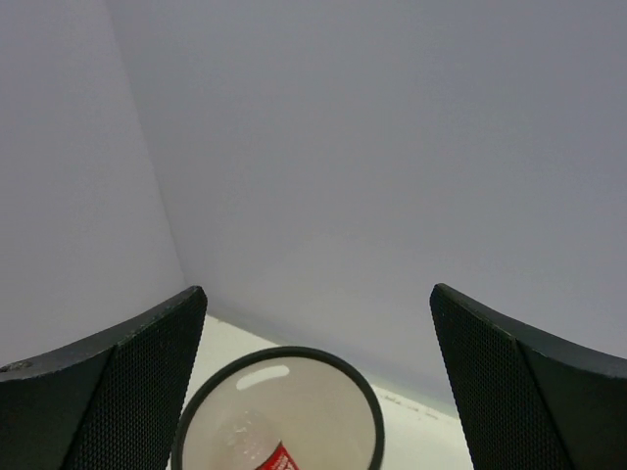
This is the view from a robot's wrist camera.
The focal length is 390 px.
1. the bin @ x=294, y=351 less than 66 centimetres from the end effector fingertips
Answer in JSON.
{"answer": true}
